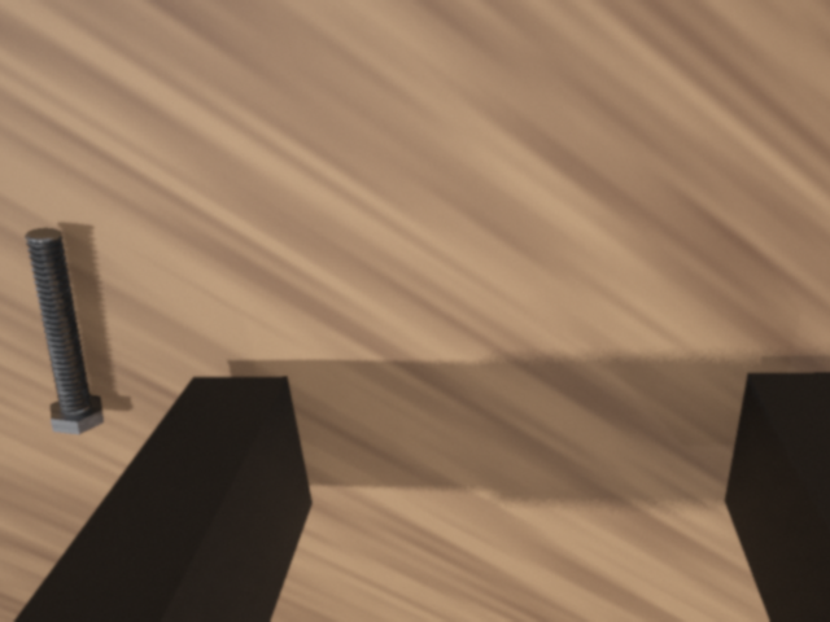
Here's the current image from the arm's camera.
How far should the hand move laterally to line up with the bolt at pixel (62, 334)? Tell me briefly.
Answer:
Approximately 60 mm to the left.
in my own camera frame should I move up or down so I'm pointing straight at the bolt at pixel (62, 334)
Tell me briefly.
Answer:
Up, in its own frame.
